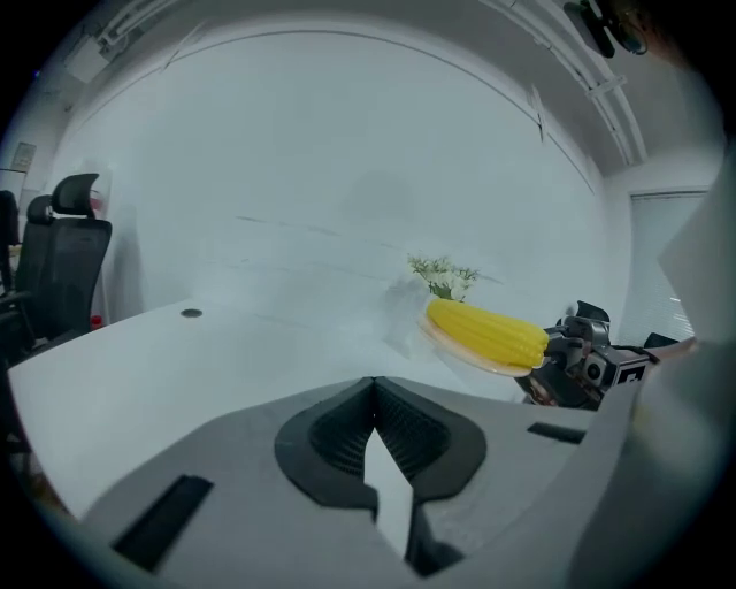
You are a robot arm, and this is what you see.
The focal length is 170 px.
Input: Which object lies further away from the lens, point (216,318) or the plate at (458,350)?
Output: Point (216,318).
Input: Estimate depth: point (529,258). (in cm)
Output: 67.7 cm.
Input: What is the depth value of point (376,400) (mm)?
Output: 99 mm.
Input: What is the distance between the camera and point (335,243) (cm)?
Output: 54.4 cm.
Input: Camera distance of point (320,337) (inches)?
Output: 21.1 in.
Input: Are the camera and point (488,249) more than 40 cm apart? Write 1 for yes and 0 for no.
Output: 1
